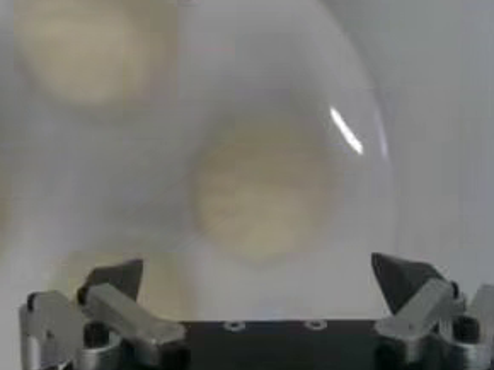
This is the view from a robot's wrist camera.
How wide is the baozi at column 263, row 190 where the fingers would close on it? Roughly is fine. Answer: Approx. 3 inches.
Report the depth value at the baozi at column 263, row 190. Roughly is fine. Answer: Approx. 13 inches.
